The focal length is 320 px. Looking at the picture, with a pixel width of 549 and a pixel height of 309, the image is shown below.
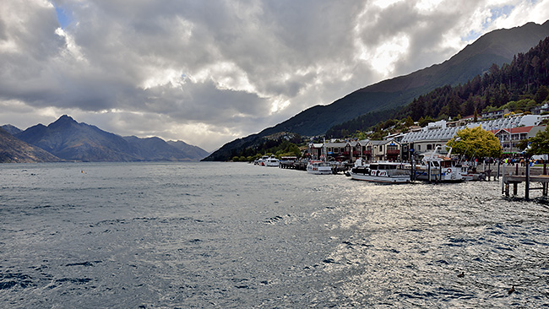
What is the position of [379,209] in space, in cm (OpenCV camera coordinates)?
(1114, 586, 3350)

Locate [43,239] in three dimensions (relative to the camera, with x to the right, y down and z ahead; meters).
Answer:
(-16.45, 6.04, 22.52)

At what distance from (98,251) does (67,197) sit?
3590 centimetres

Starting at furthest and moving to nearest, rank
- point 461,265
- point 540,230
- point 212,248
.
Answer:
point 540,230
point 212,248
point 461,265

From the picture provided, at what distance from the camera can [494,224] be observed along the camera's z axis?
2595 cm

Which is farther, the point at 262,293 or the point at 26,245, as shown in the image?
the point at 26,245

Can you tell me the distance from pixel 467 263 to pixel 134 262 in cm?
1776

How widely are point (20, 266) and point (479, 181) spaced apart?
2973 inches

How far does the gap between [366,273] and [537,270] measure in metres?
8.34

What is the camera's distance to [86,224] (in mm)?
27828

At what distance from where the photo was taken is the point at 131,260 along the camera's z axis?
17656mm

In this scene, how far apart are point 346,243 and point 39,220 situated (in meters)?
28.1

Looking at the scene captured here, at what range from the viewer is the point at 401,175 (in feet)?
221

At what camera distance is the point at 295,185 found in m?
65.1

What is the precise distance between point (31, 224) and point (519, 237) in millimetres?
38650

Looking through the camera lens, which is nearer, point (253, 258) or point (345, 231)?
point (253, 258)

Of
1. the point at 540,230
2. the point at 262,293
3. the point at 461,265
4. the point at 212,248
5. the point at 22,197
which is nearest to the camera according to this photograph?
the point at 262,293

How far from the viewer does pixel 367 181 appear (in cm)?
7194

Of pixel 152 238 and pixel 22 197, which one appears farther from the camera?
pixel 22 197

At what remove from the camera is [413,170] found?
69750mm

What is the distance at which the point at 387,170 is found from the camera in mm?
67625

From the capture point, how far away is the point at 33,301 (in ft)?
41.9

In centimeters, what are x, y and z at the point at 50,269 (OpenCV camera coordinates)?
(-1154, 594, 1628)
